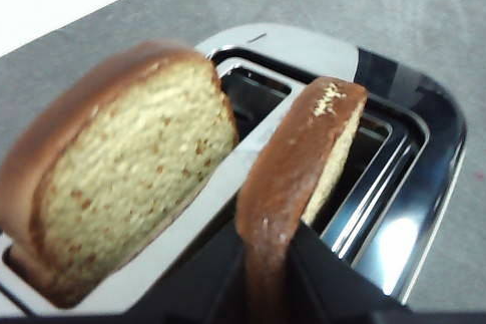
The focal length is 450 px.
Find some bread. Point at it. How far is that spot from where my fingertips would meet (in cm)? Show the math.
Where the fingertips would meet: pixel (265, 226), depth ~ 13.3 cm
Bread: pixel (119, 153), depth ~ 16.7 cm
Forward = object depth - fingertip depth = 16.7 - 13.3 = 3.4 cm
Right of the fingertips ~ -5.3 cm
Down from the fingertips ~ -2.0 cm
Total distance = sqrt(forward**2 + right**2 + down**2) = sqrt(3.4**2 + (-5.3)**2 + (-2.0)**2) = 6.6 cm
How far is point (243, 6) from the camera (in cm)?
66.0
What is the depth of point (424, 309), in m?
0.336
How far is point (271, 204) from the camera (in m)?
0.104
